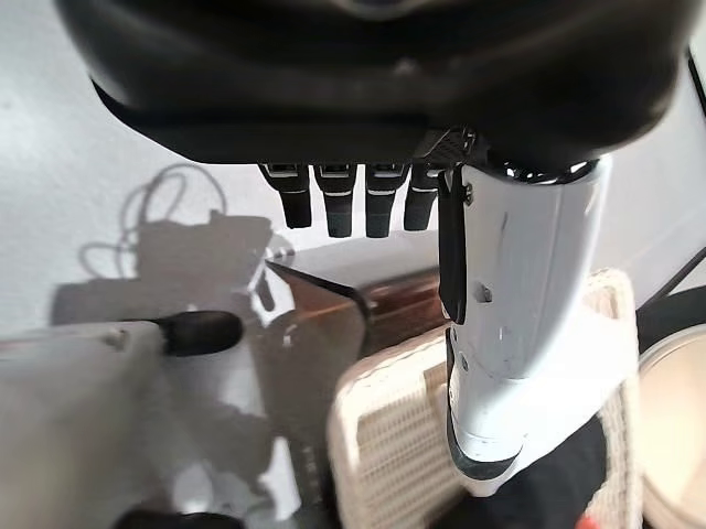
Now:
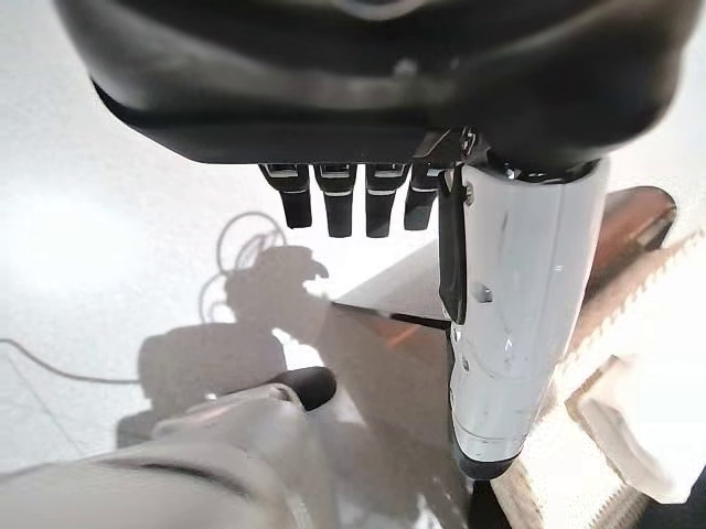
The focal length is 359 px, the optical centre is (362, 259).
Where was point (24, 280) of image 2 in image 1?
out of view
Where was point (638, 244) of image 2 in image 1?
hidden
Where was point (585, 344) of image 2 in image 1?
hidden
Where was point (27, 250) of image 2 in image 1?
out of view
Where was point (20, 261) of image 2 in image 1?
out of view
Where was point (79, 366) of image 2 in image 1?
out of view
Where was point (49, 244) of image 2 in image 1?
out of view
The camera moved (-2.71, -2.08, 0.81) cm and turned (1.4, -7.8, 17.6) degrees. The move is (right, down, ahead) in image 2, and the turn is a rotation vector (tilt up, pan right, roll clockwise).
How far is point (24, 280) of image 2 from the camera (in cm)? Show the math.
Match in image 1: out of view, so can't triangulate
Depth: about 55.8 cm
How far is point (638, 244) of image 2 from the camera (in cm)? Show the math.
Match in image 1: hidden, so can't triangulate
Depth: about 33.8 cm
